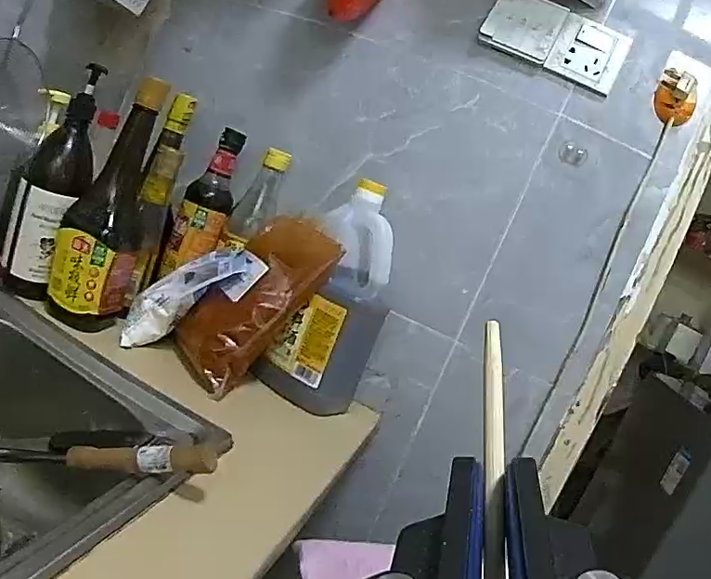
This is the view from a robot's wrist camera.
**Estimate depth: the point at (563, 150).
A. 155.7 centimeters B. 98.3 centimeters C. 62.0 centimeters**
C

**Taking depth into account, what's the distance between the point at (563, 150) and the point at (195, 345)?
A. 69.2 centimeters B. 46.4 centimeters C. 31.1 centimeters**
B

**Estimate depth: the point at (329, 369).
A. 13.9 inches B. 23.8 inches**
B

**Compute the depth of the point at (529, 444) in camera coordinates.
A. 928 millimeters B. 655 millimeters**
B

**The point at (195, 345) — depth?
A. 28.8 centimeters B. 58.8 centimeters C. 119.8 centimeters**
B

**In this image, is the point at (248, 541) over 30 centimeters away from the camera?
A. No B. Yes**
B

